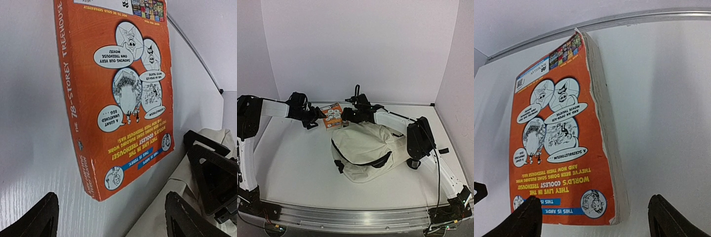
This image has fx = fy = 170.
The distance from the camera to the spot at [495, 156] comes out to 240 millimeters.
The distance of the spot at [521, 16] from the book at [563, 148] is about 294 millimeters.
The camera sees the book at [563, 148] at a depth of 148 millimeters.
The camera sees the spot at [622, 93] at a depth of 168 millimeters.
In this photo, of the spot at [571, 197] and the spot at [554, 37], the one closer to the camera is the spot at [571, 197].
The spot at [497, 112] and the spot at [571, 197] are 227 millimeters apart.
The distance from the camera to the spot at [636, 174] is 136 millimeters.
The straight-line distance between the spot at [622, 93] and the spot at [495, 156] is 217 millimeters.
